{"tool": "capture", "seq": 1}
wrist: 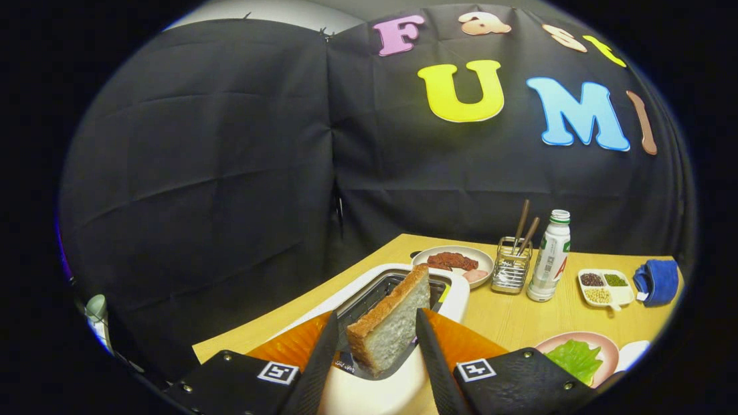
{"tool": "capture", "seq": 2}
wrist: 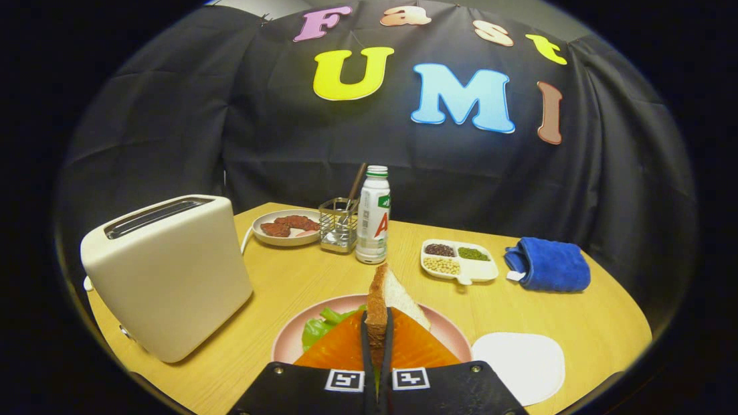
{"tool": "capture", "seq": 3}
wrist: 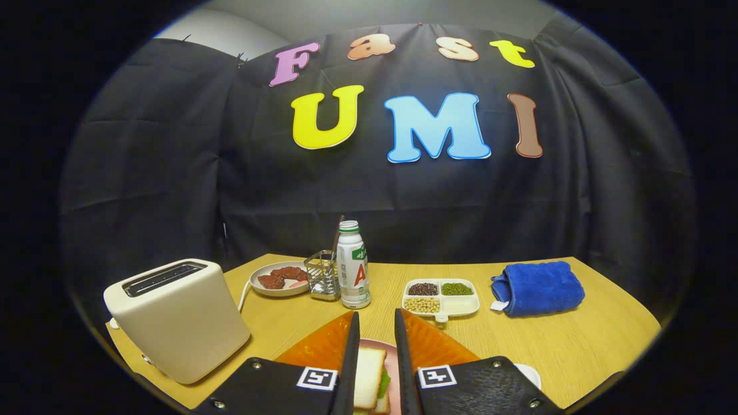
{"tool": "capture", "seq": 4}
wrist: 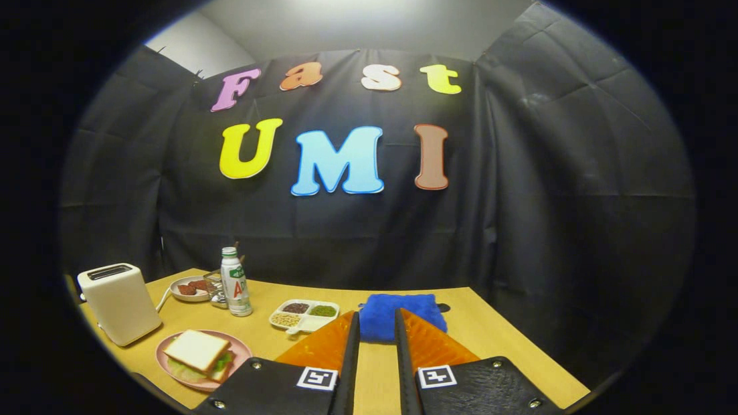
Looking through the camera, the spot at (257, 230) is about 0.83 m away.
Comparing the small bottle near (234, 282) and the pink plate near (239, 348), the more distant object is the small bottle.
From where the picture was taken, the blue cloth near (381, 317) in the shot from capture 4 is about 0.38 m away.
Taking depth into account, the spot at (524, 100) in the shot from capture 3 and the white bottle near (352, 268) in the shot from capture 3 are 0.95 m apart.
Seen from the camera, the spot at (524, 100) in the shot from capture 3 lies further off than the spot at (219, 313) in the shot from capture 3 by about 0.39 m.
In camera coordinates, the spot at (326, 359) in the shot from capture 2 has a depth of 0.07 m.
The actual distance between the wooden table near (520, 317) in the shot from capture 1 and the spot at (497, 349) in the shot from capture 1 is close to 0.33 m.
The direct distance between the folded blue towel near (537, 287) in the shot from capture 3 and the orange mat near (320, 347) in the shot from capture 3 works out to 0.41 m.
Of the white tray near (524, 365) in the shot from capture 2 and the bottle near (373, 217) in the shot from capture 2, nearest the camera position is the white tray.
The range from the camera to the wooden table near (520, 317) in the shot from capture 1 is 0.28 m.
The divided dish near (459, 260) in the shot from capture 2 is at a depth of 0.40 m.
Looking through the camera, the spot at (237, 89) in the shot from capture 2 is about 0.83 m away.
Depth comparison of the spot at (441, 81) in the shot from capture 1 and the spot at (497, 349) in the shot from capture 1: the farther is the spot at (441, 81) in the shot from capture 1.
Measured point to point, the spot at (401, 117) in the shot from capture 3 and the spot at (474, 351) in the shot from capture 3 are 0.82 m apart.
